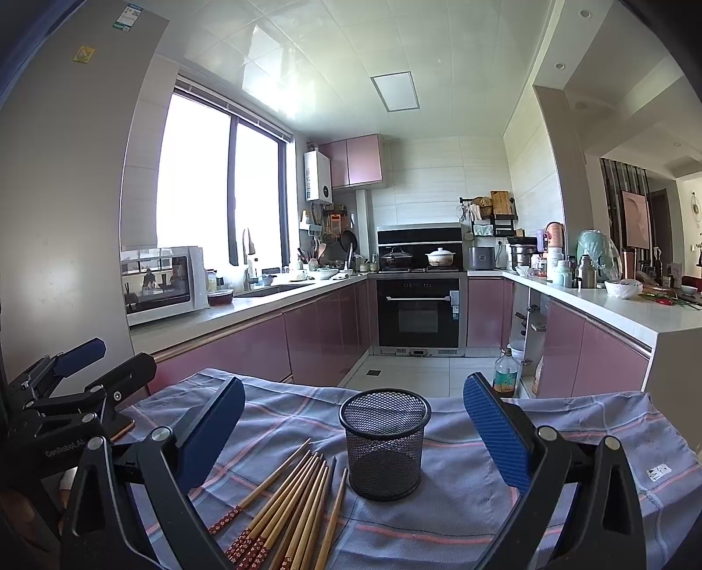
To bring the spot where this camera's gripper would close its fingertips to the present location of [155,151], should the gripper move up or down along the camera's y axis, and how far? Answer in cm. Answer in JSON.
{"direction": "up", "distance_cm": 82.3}

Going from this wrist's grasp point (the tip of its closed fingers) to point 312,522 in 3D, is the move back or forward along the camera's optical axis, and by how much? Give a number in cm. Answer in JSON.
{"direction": "forward", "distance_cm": 6.1}

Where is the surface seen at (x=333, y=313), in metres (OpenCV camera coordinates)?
(-0.129, 0.068, 1.789)

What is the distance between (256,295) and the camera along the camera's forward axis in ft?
5.269

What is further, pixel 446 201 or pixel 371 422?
pixel 446 201

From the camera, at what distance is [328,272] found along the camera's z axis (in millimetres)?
2140

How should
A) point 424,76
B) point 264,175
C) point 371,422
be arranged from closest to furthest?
point 371,422 < point 424,76 < point 264,175

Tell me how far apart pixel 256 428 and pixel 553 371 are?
123.7cm

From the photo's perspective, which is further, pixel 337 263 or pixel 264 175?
pixel 337 263

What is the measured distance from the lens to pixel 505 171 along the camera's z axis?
233.9 centimetres

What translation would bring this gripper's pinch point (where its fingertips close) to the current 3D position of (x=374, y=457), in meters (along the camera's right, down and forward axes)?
(0.019, 0.103, 0.085)

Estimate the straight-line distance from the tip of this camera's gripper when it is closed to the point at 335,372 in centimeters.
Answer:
174.0

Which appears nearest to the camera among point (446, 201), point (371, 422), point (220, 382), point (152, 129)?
point (371, 422)

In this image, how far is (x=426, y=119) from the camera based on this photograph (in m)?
2.096

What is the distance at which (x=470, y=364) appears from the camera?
2.164m

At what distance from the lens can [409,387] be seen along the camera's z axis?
74.44 inches

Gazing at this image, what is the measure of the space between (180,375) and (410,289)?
6.693ft

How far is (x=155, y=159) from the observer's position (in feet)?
3.154

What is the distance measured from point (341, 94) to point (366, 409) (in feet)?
7.452

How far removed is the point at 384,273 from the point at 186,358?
197.5cm

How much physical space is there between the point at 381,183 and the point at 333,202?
0.641m

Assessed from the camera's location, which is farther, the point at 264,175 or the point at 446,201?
the point at 446,201

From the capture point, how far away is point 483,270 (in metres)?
2.204

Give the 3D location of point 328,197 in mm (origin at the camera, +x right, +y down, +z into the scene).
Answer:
(-259, -1119, 2672)

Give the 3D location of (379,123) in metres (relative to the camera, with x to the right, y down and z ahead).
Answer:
(0.260, -1.783, 2.235)

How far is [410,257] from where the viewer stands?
98.69 inches

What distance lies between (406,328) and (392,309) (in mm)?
224
